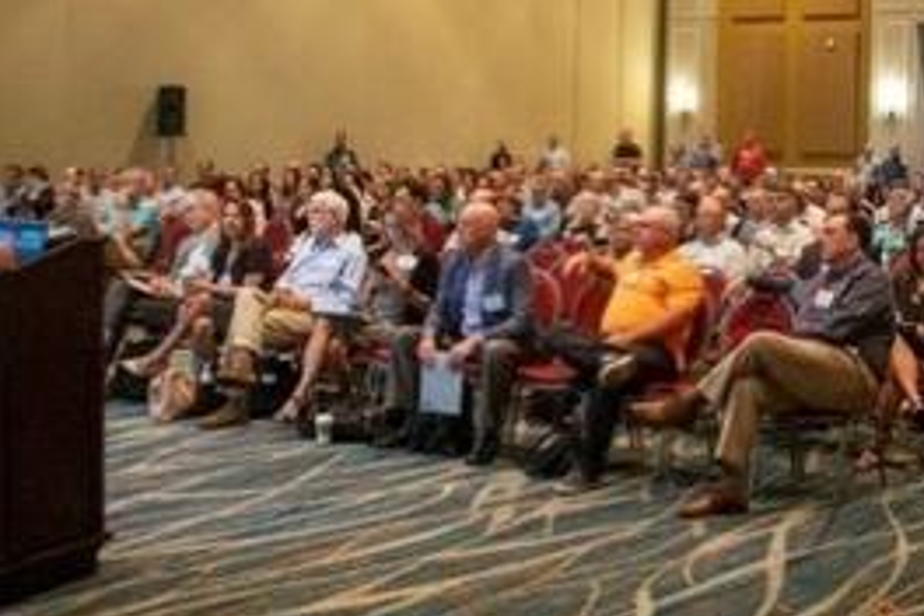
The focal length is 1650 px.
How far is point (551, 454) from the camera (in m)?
6.781
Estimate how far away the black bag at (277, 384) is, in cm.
823.4
